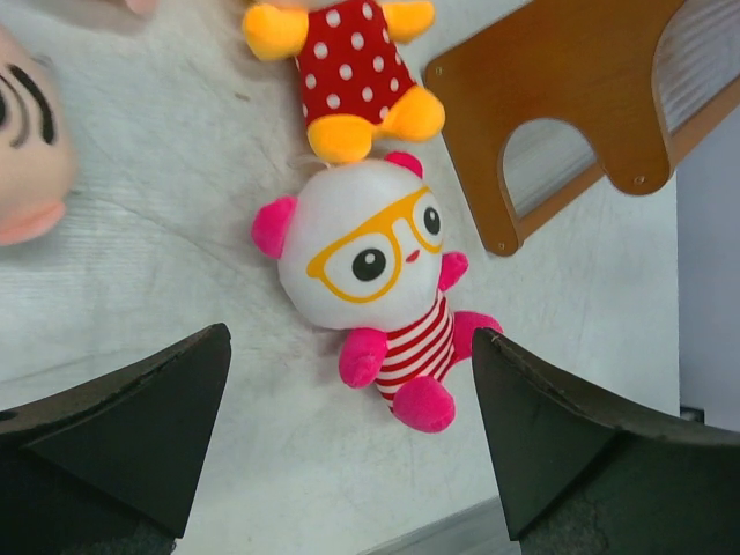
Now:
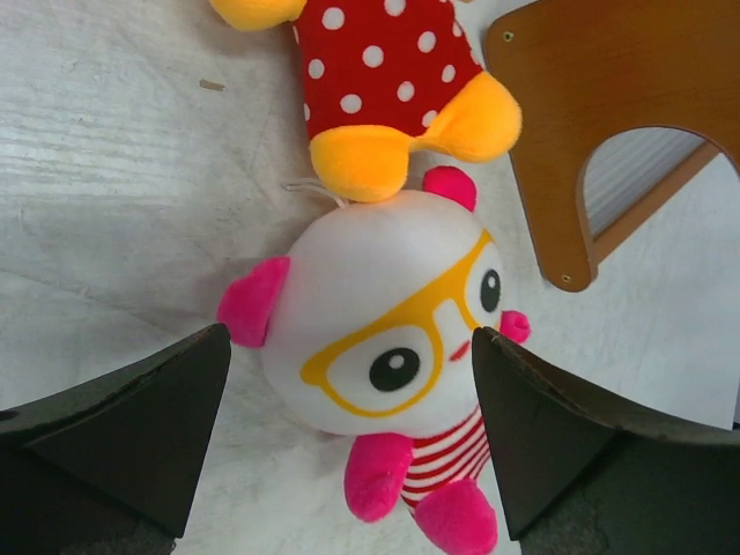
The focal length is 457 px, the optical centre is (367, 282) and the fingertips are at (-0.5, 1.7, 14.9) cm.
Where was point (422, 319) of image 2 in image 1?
[385, 229]
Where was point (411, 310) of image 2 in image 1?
[377, 223]
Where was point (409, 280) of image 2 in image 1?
[375, 203]
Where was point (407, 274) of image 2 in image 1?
[373, 199]
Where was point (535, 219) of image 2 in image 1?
[473, 200]
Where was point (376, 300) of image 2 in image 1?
[354, 216]
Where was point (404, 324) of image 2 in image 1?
[373, 232]
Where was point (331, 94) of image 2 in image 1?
[320, 95]
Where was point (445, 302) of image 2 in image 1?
[400, 219]
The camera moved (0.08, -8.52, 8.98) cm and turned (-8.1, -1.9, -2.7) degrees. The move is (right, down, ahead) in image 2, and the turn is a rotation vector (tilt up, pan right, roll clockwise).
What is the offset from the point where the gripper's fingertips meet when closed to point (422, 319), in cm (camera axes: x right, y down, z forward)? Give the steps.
Same point in image 1: (385, 229)
Lens distortion: small
Corrected for the turn = (385, 229) rotated by (8.1, 1.9, 2.7) degrees = (405, 163)
Disparity in y = 163 − 319 = -156 px
Pixels from centre = 163 − 282 = -119 px
Depth = (focal length × move down − pixels from centre × move ahead) / disparity = (457 × (-8.52) − (-119) × 8.98) / (-156) = (-3893.64 − (-1068.62)) / (-156) = -2825.02 / (-156) = 18.1 cm
Right of the camera = (x − centre x) × depth / focal length = (422 − 367) × 18.1 / 457 = 2.2 cm
Down from the camera = (y − centre y) × depth / focal length = (319 − 282) × 18.1 / 457 = 1.5 cm
From the fingertips = (right, down, depth) − fingertips = (2.2, 1.5, 18.1) − (-0.5, 1.7, 14.9) = (2.7, -0.2, 3.2) cm
Between the fingers? no
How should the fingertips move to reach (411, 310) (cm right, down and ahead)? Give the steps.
Same point in image 1: (377, 223)
Lens distortion: small
Corrected for the turn = (377, 223) rotated by (8.1, 1.9, 2.7) degrees = (397, 156)
Disparity in y = 156 − 310 = -154 px
Pixels from centre = 156 − 282 = -126 px
Depth = (focal length × move down − pixels from centre × move ahead) / disparity = (457 × (-8.52) − (-126) × 8.98) / (-154) = (-3893.64 − (-1131.48)) / (-154) = -2762.16 / (-154) = 17.9 cm
Right of the camera = (x − centre x) × depth / focal length = (411 − 367) × 17.9 / 457 = 1.7 cm
Down from the camera = (y − centre y) × depth / focal length = (310 − 282) × 17.9 / 457 = 1.1 cm
From the fingertips = (right, down, depth) − fingertips = (1.7, 1.1, 17.9) − (-0.5, 1.7, 14.9) = (2.2, -0.6, 3.0) cm
Between the fingers? no
